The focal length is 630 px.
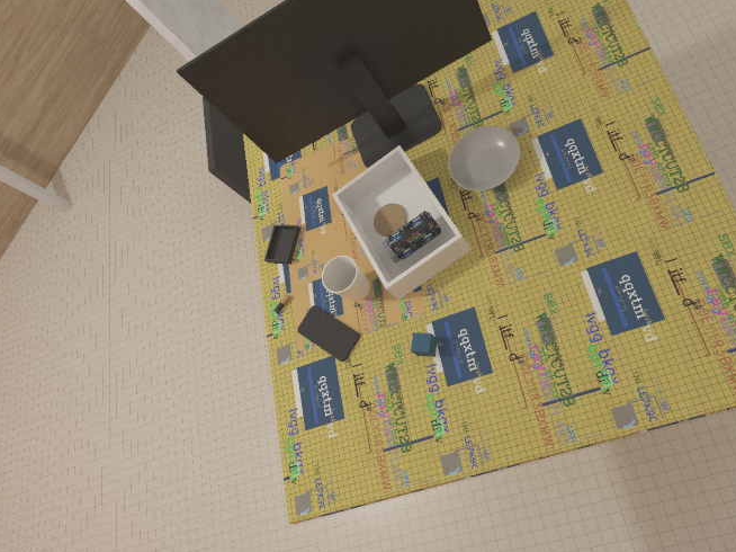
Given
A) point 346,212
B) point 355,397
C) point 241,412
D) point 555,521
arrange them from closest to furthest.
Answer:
point 355,397 < point 346,212 < point 555,521 < point 241,412

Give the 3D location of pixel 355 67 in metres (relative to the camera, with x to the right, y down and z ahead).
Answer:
(-0.028, -0.451, 1.357)

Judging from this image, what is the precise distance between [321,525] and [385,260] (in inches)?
48.69

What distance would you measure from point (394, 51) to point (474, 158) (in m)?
0.302

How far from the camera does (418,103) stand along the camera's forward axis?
1.585 m

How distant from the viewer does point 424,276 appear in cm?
139.2

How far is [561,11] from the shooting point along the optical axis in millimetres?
1510

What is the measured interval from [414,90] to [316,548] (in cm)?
160.4

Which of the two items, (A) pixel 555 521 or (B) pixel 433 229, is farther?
(A) pixel 555 521

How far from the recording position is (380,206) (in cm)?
153.1

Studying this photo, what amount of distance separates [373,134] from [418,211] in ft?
0.878

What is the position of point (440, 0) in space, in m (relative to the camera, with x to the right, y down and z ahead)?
(0.151, -0.573, 1.304)

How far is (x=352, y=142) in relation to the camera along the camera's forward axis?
1.643 metres

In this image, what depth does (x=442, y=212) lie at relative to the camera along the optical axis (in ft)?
4.487

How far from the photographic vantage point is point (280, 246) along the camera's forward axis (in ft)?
5.318

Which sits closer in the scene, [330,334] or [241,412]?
[330,334]

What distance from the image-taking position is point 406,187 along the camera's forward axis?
1518 millimetres
